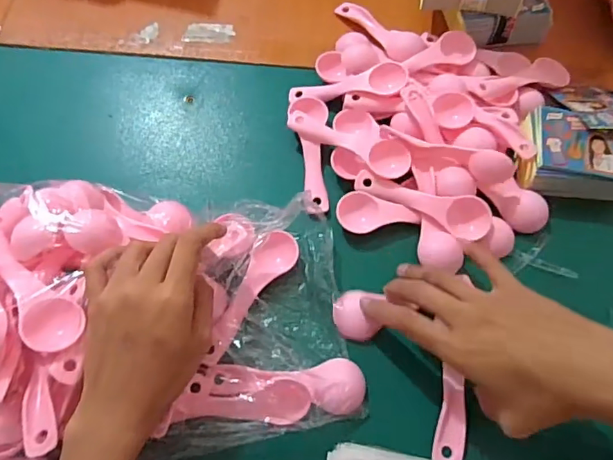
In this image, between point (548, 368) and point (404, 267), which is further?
point (404, 267)

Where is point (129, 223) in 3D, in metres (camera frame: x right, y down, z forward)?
(-0.131, -0.006, 0.363)

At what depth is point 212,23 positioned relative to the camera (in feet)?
1.610

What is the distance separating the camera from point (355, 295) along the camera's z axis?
1.228ft

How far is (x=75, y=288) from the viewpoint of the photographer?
1.111 ft

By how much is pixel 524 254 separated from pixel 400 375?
14.6 cm

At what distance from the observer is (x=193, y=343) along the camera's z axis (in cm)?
30.7

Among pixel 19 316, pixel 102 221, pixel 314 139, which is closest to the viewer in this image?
pixel 19 316

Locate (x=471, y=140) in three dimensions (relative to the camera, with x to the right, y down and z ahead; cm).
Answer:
(14.3, -7.8, 40.9)

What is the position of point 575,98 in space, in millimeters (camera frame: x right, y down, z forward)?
(255, -125, 442)

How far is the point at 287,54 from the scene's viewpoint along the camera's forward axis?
1.573ft

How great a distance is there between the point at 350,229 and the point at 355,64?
0.170 meters

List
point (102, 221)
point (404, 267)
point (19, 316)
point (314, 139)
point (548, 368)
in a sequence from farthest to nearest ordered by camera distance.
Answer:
1. point (314, 139)
2. point (404, 267)
3. point (102, 221)
4. point (19, 316)
5. point (548, 368)

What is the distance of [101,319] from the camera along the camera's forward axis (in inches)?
11.86

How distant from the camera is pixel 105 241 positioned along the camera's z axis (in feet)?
1.120

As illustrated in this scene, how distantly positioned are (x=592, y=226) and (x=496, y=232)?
8.5 centimetres

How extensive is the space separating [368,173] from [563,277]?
0.177 m

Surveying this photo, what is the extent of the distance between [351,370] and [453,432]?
0.263 ft

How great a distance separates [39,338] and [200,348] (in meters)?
0.102

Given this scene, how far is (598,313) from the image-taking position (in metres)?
0.378

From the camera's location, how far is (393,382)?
363mm

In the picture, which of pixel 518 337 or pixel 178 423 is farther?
pixel 178 423

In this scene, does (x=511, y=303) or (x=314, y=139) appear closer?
(x=511, y=303)
